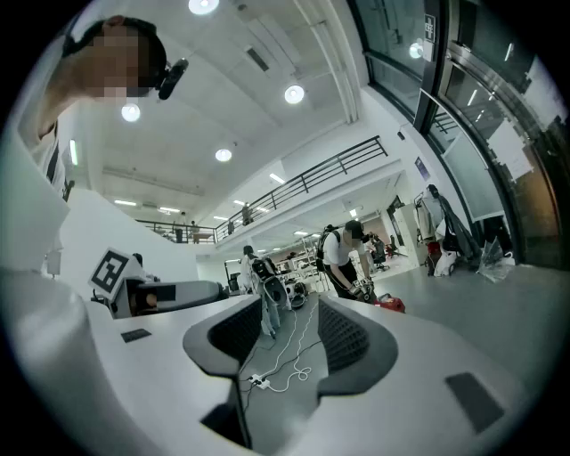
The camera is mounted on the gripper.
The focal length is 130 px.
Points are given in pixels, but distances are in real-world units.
direct distance the point at 315,147–the point at 355,122	1.7 metres
d_depth(the point at 321,136, the point at 341,180)	0.8 metres
Distance (the point at 341,180, the point at 313,183)	1.0 metres
the point at 321,136 distance from the point at 363,144	1.6 metres
less depth (the point at 363,144 vs the point at 316,141)	The point at 363,144
